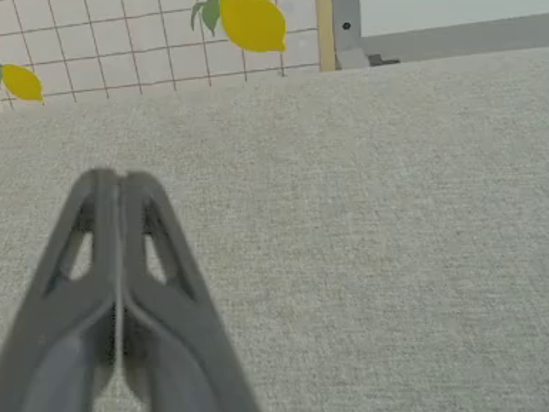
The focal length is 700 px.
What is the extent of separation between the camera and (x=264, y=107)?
1.315ft

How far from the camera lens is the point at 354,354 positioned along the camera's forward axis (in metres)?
0.251

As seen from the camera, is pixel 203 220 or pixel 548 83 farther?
pixel 548 83

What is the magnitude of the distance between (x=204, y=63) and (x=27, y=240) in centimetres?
66.9

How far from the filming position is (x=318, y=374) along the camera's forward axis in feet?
0.802

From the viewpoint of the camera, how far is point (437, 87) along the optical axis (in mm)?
405

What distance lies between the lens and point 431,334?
0.256 meters

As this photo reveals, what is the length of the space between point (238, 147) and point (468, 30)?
87.6cm

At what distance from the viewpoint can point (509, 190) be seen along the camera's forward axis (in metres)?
0.320

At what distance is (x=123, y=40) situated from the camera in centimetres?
92.2

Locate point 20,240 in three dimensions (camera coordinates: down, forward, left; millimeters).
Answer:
(17, 307, 113)

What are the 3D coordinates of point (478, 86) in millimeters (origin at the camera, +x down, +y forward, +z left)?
(-64, 405, -105)

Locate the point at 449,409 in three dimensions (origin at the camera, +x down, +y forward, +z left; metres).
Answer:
(0.059, 0.234, -0.049)

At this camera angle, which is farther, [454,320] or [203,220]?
[203,220]

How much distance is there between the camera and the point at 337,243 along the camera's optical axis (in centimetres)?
29.6

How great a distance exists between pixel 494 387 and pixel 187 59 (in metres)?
0.769

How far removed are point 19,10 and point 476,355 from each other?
0.814 m

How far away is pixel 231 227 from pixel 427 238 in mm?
75

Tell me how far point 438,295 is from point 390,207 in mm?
53

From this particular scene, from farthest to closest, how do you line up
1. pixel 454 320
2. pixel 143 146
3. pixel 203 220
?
pixel 143 146 → pixel 203 220 → pixel 454 320

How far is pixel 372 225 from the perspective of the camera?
11.97 inches

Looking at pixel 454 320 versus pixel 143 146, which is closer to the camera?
pixel 454 320

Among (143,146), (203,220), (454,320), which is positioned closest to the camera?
(454,320)
